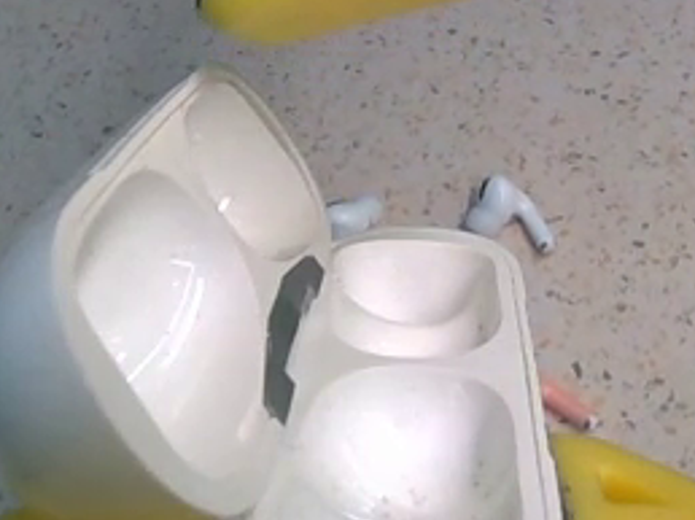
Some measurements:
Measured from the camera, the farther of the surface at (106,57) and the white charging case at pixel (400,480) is the surface at (106,57).
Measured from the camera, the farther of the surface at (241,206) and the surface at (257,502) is the surface at (241,206).
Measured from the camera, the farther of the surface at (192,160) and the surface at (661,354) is the surface at (661,354).
